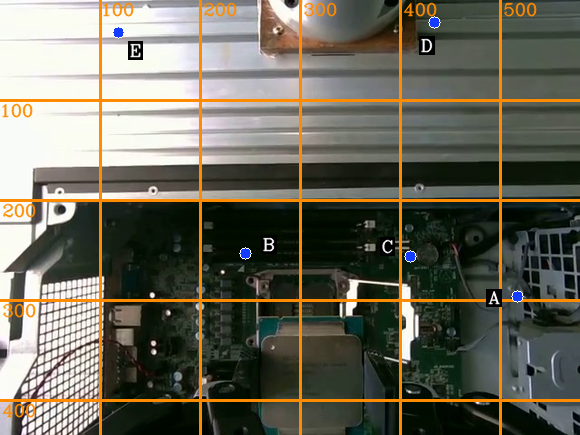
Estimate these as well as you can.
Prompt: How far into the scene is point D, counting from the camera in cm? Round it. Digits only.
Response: 37

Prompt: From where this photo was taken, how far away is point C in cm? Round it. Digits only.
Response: 33

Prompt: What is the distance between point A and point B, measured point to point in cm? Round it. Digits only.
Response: 26

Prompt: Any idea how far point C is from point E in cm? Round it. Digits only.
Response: 37

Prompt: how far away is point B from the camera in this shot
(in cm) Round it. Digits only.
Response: 33

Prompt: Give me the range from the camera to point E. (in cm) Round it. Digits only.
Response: 37

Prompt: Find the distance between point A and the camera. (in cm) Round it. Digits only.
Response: 34

